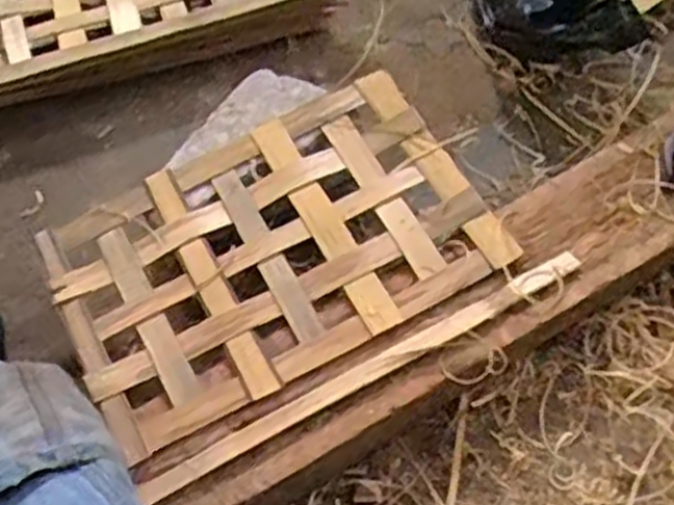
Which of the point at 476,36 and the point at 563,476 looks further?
the point at 476,36

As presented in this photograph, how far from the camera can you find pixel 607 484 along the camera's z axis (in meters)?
0.606

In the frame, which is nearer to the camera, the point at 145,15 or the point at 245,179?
the point at 245,179

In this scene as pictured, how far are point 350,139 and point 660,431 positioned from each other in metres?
0.350

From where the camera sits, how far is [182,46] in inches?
33.58

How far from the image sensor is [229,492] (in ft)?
1.925

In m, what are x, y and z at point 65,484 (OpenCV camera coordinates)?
(-0.176, 0.151, 0.527)

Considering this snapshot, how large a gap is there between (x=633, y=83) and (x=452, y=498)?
1.464 feet

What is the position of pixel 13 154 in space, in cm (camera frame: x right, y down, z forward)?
(-33.0, -10.0, 82.8)

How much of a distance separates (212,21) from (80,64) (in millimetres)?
144

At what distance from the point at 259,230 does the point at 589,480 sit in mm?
329

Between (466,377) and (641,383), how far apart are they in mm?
141

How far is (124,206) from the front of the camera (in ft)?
2.306

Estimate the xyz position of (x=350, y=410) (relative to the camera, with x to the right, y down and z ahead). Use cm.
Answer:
(1.0, 11.8, 60.0)

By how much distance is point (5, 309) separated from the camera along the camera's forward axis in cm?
73.2

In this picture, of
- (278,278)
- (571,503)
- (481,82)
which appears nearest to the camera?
(571,503)

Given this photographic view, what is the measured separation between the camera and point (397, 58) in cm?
85.5

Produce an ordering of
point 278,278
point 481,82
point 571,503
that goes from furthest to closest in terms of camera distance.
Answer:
point 481,82, point 278,278, point 571,503

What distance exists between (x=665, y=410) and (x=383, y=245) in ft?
0.840

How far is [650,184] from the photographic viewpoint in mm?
681

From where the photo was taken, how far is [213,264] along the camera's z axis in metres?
0.667

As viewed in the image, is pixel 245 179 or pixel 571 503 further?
pixel 245 179

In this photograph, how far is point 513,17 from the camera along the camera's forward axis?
2.559 feet
